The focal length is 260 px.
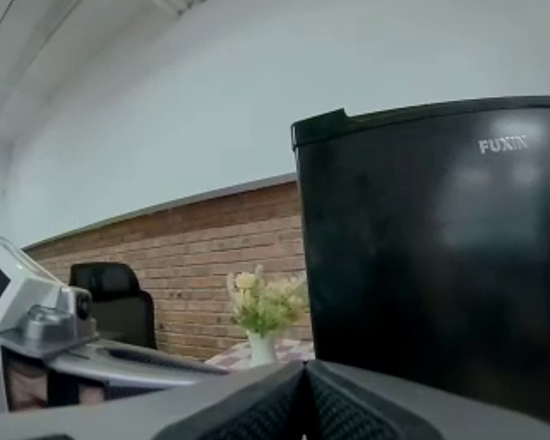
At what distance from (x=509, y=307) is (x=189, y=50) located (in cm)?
180.2

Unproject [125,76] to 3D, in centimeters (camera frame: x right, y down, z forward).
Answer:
(-111.1, -105.5, 168.2)

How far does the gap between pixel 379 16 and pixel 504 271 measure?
4.033 feet

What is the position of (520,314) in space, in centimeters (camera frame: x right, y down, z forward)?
(21.9, 8.4, 16.4)

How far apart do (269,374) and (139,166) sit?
5.232ft

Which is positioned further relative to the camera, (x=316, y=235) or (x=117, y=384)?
(x=316, y=235)

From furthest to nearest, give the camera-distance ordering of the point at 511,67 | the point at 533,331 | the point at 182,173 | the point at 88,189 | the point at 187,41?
1. the point at 88,189
2. the point at 187,41
3. the point at 182,173
4. the point at 511,67
5. the point at 533,331

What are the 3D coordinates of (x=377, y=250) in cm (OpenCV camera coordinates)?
(9.5, 2.8, 22.6)

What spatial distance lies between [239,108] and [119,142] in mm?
947

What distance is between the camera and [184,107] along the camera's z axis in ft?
4.36

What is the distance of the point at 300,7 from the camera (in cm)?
110.2

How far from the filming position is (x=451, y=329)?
0.620 ft

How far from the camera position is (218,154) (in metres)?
1.18

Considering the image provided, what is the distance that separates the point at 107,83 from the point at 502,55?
2521 mm

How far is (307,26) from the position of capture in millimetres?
1067

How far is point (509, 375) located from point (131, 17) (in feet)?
9.43

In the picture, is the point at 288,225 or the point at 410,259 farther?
the point at 288,225

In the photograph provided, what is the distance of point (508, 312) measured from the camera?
0.555 feet

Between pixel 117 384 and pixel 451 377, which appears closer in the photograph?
pixel 117 384

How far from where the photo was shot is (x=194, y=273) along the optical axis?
1.32 m

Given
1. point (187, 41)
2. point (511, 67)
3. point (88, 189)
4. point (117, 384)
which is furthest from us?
point (88, 189)

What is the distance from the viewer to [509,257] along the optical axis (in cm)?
17.5

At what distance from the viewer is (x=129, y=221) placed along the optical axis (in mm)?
1621
